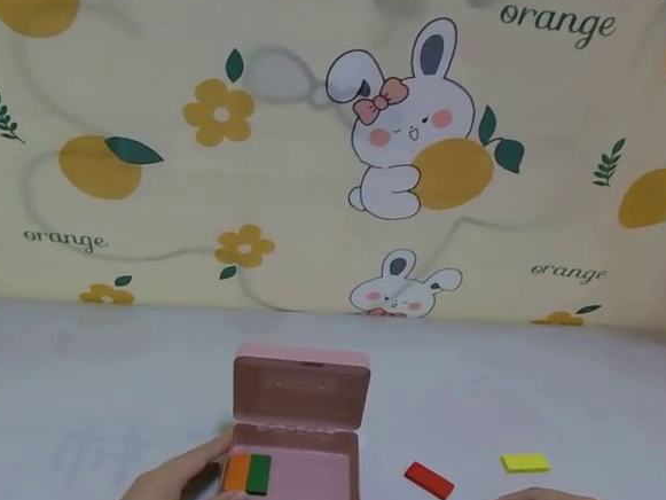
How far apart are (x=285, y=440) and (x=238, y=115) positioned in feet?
1.181

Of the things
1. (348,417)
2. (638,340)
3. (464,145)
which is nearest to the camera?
(348,417)

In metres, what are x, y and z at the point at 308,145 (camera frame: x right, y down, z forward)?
(-0.027, -0.121, 0.577)

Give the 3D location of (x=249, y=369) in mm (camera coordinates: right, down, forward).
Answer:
(-83, 131, 531)

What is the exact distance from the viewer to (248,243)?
66.2cm

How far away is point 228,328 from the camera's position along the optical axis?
715 millimetres

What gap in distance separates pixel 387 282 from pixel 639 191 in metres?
0.307

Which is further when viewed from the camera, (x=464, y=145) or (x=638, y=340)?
(x=638, y=340)

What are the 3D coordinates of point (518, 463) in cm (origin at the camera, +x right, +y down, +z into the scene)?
(18.4, 23.6, 54.8)

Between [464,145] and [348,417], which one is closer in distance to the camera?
[348,417]

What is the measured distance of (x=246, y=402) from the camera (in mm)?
536

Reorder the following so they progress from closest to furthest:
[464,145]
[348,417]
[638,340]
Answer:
[348,417]
[464,145]
[638,340]

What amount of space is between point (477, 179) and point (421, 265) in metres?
0.146

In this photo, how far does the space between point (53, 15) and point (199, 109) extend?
5.86 inches

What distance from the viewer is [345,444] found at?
0.517 meters

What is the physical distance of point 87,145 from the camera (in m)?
0.558

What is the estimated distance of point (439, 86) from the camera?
538mm

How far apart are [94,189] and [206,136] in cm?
14.8

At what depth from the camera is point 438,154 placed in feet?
1.928

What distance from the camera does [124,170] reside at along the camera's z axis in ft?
1.900

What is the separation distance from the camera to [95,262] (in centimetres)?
68.1

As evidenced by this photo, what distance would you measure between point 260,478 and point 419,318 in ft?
1.150

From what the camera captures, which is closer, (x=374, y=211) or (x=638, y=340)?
(x=374, y=211)
